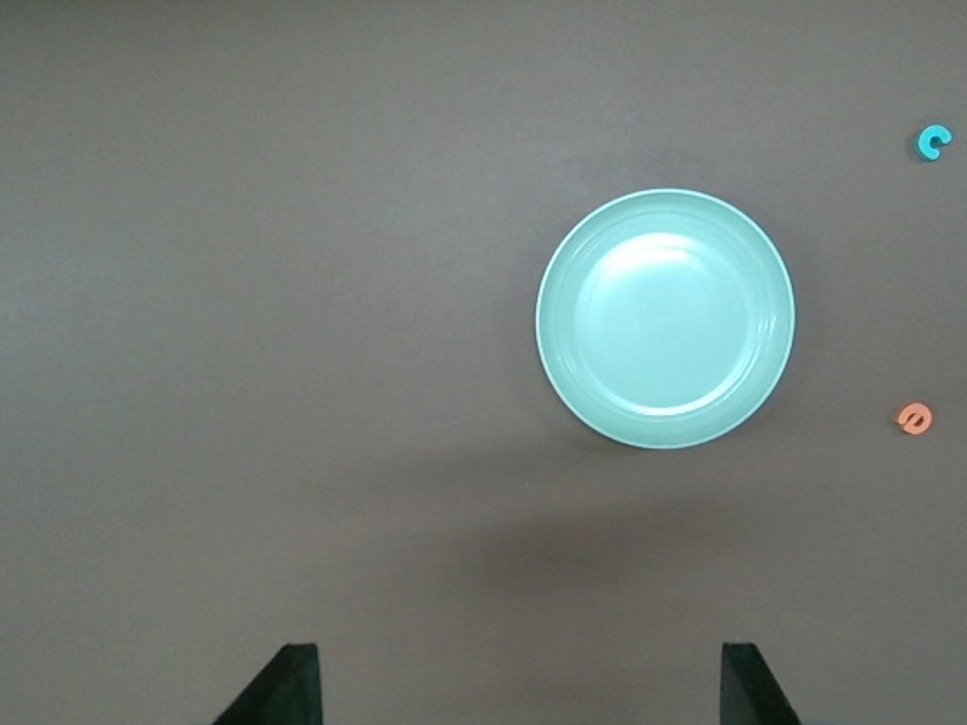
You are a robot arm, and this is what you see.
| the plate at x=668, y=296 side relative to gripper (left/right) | right |
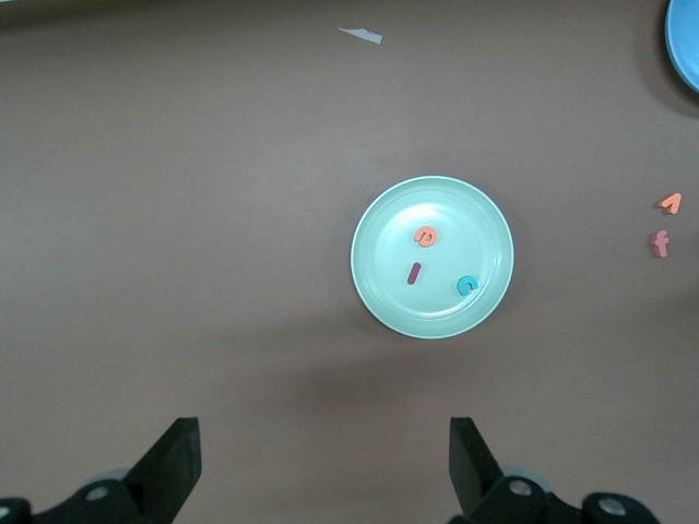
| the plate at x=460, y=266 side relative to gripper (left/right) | right |
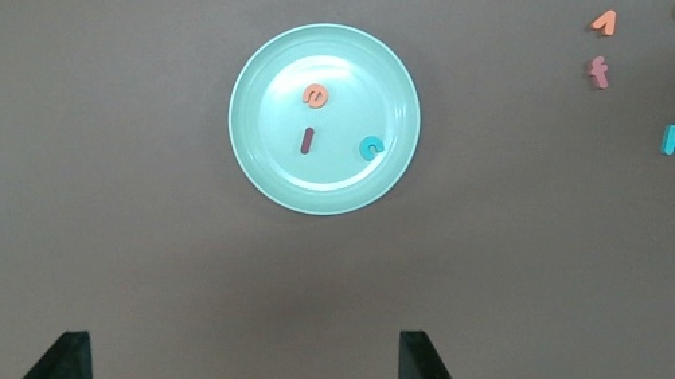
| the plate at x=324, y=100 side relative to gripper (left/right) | right |
